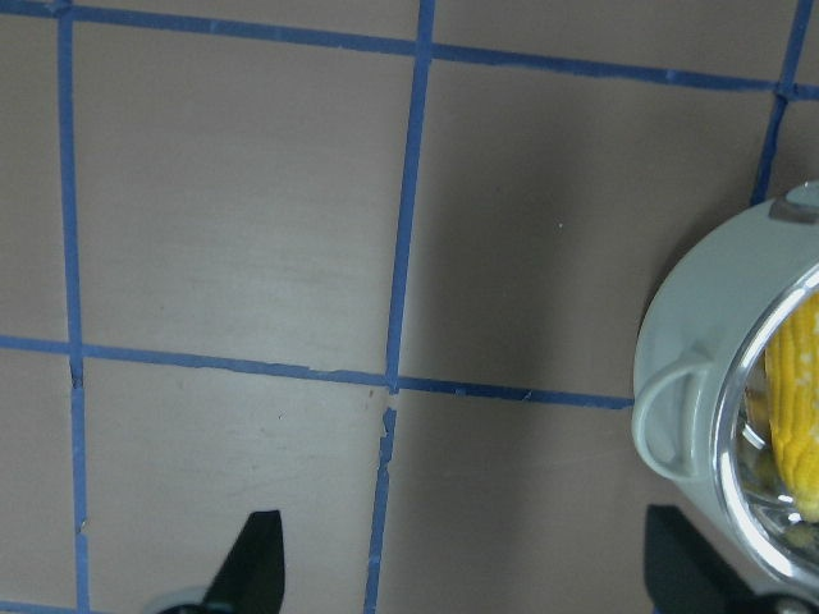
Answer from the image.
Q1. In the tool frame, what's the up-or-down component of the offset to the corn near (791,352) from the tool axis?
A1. 1.0 cm up.

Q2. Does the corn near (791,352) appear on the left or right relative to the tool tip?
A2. Right.

